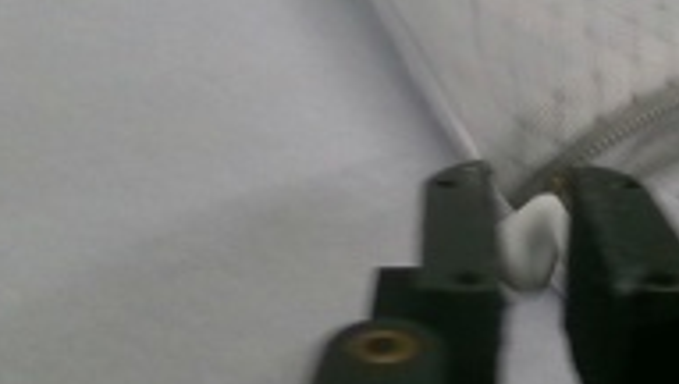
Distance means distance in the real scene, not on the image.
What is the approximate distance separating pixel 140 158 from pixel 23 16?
0.032 meters

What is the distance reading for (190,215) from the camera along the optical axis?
13.0cm

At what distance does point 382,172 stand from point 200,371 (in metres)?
0.044

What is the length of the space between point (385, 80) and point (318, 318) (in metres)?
0.048

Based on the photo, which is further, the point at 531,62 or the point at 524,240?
the point at 531,62

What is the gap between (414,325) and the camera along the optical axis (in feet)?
0.244

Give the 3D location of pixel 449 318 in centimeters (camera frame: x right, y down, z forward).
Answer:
(1.1, 1.3, 7.8)

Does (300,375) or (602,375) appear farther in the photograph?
(300,375)

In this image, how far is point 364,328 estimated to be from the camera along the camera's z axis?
0.075 meters

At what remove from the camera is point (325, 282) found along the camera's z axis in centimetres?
12.9

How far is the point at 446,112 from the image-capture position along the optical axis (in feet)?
0.453

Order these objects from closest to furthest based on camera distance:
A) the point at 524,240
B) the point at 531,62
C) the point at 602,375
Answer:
1. the point at 602,375
2. the point at 524,240
3. the point at 531,62

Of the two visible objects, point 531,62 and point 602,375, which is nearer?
point 602,375

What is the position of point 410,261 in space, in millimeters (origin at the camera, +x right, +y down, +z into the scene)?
(12, 11, 124)

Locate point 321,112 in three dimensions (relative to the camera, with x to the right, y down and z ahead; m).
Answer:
(-0.003, -0.015, 0.145)

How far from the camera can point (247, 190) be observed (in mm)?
134

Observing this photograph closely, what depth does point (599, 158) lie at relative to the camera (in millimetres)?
137

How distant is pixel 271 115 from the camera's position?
0.142 meters

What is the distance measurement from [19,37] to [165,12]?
2.4 cm

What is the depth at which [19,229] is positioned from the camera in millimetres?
123

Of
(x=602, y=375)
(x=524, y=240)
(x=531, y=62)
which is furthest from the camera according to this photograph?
(x=531, y=62)

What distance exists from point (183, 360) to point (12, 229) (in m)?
0.032
